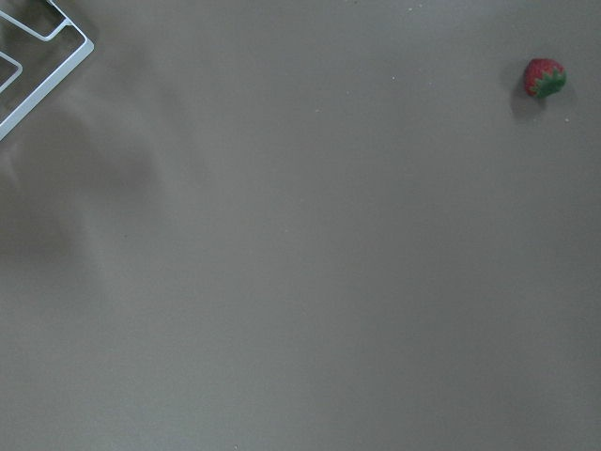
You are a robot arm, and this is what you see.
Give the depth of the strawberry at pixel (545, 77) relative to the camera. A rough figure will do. 36 cm
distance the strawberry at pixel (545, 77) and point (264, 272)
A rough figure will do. 29 cm
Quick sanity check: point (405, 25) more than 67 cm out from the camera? No
